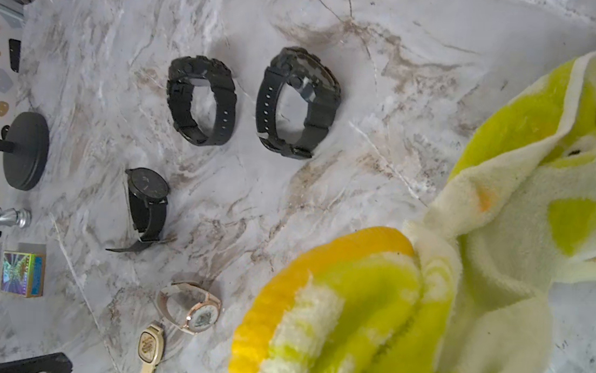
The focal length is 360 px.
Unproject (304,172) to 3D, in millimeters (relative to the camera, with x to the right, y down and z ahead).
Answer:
(8, -10, 326)

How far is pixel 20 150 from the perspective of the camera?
62.8 centimetres

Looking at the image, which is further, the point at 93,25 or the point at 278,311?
the point at 93,25

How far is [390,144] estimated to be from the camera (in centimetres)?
28.2

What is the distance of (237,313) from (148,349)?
0.123 metres

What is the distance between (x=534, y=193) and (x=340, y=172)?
6.26 inches

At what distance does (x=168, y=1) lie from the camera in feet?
1.604

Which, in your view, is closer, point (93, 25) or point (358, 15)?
point (358, 15)

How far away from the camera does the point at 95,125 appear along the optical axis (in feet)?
1.790

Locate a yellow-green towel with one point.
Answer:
[397, 329]

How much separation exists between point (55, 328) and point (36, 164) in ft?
0.754

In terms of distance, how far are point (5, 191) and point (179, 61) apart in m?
0.574

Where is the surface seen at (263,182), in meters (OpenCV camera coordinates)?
(-0.030, -0.001, 0.353)

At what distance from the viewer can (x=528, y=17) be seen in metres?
0.238

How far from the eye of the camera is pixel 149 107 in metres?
0.479

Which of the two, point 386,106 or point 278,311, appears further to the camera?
point 386,106

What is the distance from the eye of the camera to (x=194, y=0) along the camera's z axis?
45.9cm

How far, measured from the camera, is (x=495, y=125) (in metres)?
0.199
